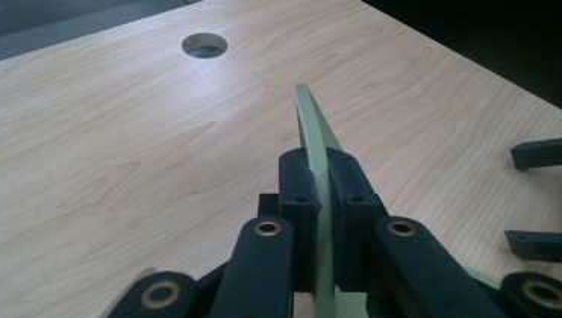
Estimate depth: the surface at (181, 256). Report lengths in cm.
21.4

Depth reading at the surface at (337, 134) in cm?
30.1

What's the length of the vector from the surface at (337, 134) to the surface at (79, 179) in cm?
21.2

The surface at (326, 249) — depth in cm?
8.5

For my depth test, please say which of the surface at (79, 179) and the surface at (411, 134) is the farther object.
surface at (411, 134)

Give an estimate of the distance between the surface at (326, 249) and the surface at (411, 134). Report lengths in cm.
25.6

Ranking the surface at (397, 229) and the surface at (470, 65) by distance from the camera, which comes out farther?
surface at (470, 65)

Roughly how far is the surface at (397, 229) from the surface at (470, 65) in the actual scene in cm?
40.3

